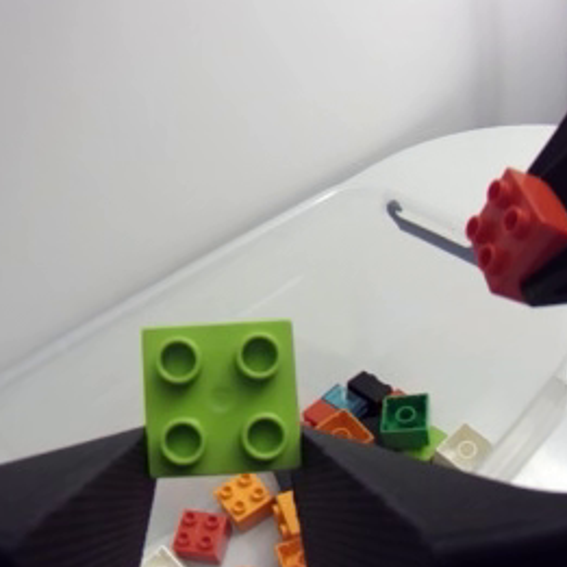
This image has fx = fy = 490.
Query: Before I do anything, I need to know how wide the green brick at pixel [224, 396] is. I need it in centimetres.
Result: 3.0
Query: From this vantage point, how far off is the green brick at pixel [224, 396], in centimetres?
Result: 9.5
